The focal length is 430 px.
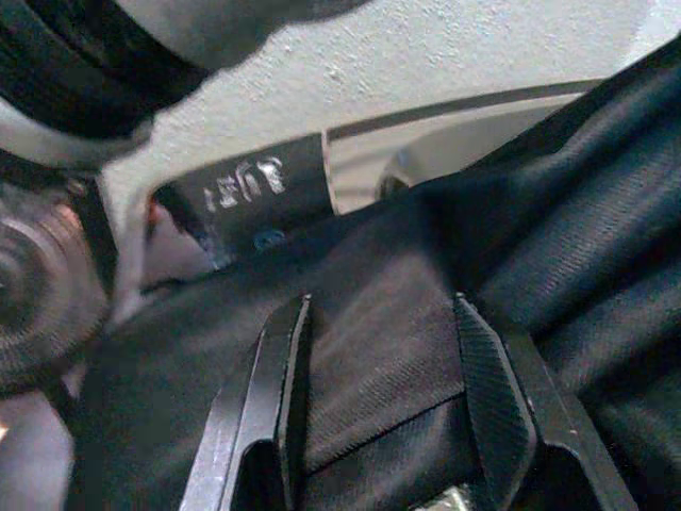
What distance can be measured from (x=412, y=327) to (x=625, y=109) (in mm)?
75

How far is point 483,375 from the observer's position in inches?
3.35

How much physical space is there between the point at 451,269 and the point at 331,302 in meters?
0.033

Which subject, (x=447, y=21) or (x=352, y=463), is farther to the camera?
(x=447, y=21)

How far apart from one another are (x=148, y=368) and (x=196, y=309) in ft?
0.063

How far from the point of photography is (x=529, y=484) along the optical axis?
0.069 metres

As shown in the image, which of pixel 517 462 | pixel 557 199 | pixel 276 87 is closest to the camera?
pixel 517 462

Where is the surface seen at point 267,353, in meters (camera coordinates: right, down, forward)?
(-0.015, 0.020, 0.084)

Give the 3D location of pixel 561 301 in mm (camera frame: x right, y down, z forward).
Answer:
(47, 11, 92)

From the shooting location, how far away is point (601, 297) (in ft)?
0.301

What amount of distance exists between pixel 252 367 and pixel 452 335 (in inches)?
1.87

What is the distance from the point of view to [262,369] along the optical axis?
8.0cm

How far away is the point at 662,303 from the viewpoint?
0.291 ft

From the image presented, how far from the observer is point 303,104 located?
440mm

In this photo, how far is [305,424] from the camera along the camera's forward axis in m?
0.088

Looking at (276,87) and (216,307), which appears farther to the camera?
(276,87)

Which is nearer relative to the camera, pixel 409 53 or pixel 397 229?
pixel 397 229

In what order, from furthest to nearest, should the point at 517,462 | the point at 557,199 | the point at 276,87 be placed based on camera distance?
1. the point at 276,87
2. the point at 557,199
3. the point at 517,462

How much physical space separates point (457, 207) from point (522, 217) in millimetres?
20

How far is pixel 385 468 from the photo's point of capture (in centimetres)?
8.5

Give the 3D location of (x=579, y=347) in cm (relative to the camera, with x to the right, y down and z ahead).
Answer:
(5.0, 2.0, 9.1)

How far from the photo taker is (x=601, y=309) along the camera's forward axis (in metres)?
0.092

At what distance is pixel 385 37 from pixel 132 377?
1.351ft
